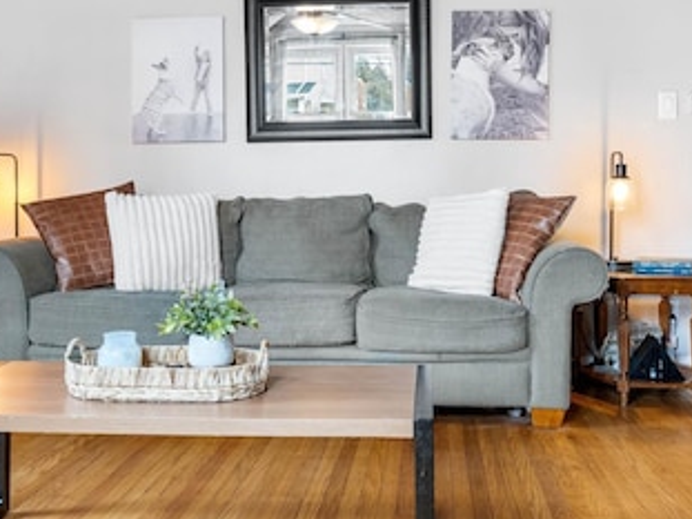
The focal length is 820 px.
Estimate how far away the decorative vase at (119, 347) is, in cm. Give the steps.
Opposite edges: (97, 351), (142, 351)
Physical size ≈ 10.3 cm
Size in pixels = 142 − 97 = 45 px
Distance = focal length × physical size ÷ size in pixels = 820 × 10.3 ÷ 45 = 187.7 cm
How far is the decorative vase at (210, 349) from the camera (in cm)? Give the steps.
Opposite edges: (186, 351), (234, 351)
Physical size ≈ 10.9 cm
Size in pixels = 234 − 186 = 48 px
Distance = focal length × physical size ÷ size in pixels = 820 × 10.9 ÷ 48 = 186.2 cm
